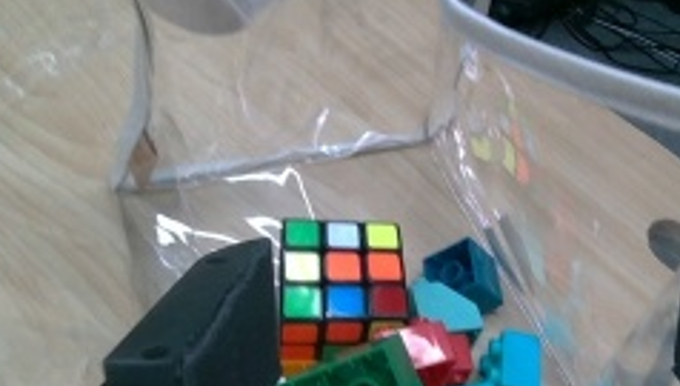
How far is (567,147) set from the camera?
1.476ft

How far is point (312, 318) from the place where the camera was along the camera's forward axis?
26.2cm

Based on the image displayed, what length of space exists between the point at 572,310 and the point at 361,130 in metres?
0.185

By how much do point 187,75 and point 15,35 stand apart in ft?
0.372

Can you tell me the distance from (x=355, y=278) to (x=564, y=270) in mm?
161

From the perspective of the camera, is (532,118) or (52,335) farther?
(532,118)

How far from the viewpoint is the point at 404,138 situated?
0.429m

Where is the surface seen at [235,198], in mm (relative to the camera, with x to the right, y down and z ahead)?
(-60, 4, 377)

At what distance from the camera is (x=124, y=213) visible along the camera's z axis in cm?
35.9

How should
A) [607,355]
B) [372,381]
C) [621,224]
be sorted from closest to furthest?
[372,381], [607,355], [621,224]

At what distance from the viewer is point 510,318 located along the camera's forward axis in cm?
34.1

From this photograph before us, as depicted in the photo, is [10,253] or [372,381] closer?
[372,381]

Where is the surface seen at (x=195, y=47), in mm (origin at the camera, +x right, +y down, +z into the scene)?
(-101, -104, 470)

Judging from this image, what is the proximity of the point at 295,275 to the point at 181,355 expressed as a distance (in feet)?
0.681

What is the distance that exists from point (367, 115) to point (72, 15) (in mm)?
220

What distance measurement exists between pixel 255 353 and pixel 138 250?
0.271m

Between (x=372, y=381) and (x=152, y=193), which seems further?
(x=152, y=193)

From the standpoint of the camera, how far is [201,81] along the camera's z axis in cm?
44.6

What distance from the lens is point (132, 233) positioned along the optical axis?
351 millimetres

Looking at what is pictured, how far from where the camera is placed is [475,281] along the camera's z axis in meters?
0.324

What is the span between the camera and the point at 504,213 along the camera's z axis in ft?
1.301

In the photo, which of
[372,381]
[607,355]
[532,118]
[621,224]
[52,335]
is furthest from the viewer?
[532,118]

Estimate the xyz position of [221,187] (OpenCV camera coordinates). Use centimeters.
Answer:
(-6.9, -0.3, 38.1)
